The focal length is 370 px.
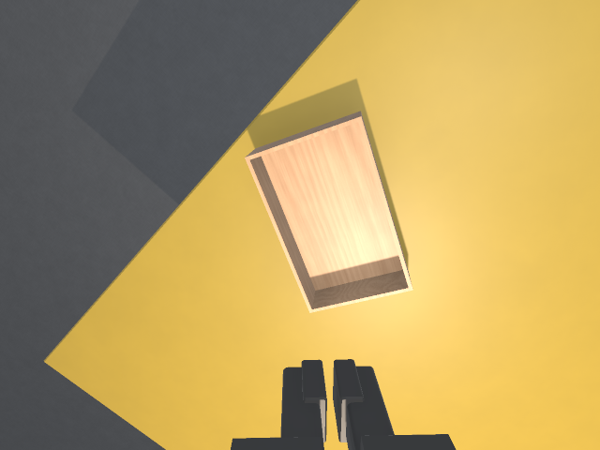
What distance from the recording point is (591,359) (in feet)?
1.389

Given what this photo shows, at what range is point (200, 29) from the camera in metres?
1.214

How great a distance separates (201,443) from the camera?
0.577 metres

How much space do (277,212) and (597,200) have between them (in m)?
0.306

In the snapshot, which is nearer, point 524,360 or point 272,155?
point 272,155

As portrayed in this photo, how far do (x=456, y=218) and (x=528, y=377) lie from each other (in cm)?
22.7

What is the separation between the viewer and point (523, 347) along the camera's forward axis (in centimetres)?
42.9

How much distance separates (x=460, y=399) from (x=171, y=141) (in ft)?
4.095

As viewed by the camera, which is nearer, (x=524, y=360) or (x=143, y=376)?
(x=524, y=360)

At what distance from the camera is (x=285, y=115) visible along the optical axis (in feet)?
1.194

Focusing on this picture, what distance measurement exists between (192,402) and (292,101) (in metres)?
0.444

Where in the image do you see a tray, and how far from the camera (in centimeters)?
(332, 214), 39.4 centimeters

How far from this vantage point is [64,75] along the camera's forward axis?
1.336 m

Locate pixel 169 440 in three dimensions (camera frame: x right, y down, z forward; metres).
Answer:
(-0.204, 0.336, 0.585)

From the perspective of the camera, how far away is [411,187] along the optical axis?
1.228ft

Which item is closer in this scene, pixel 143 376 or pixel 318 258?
pixel 318 258

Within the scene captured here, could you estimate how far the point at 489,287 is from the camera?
1.331 feet

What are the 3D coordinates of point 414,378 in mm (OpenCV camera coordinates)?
(144, 192, 469)
